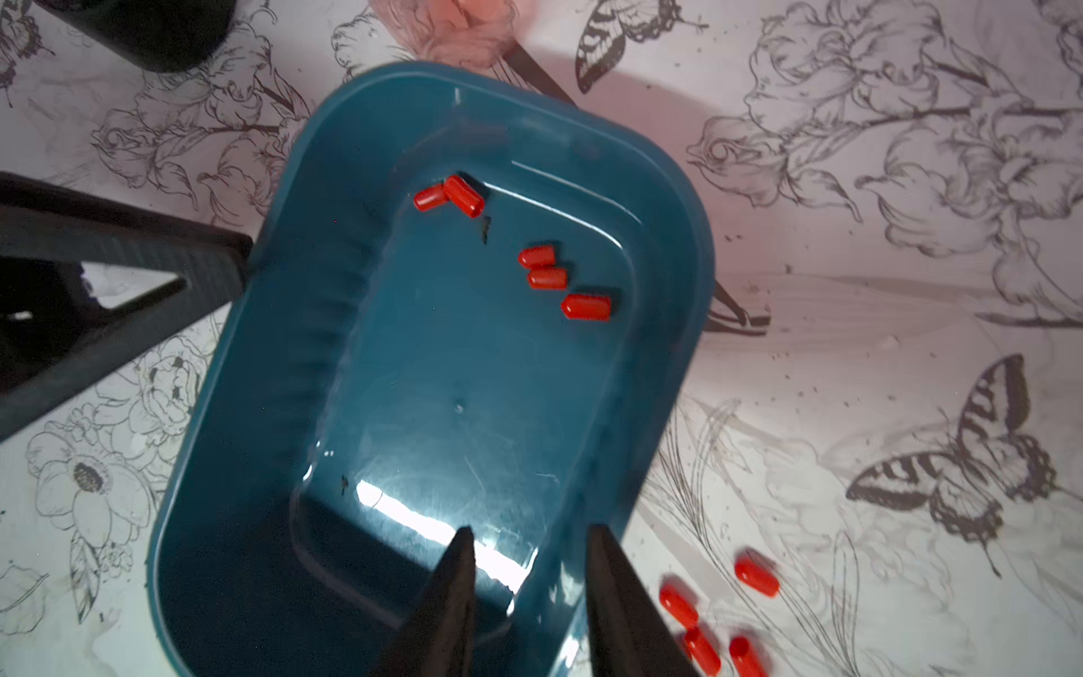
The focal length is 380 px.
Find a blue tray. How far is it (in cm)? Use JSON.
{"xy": [412, 405], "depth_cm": 20.3}
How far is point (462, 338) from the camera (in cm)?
20.0
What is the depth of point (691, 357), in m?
0.124
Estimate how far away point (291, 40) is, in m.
0.225
